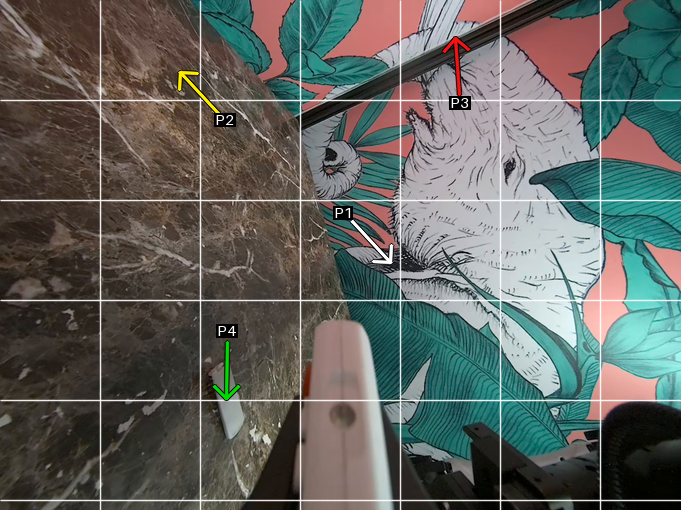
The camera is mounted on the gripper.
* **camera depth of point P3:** 71.1 centimetres
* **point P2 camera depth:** 32.9 centimetres
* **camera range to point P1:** 77.8 centimetres
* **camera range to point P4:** 25.9 centimetres
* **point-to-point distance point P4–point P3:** 86.8 centimetres
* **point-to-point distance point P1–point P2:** 59.5 centimetres
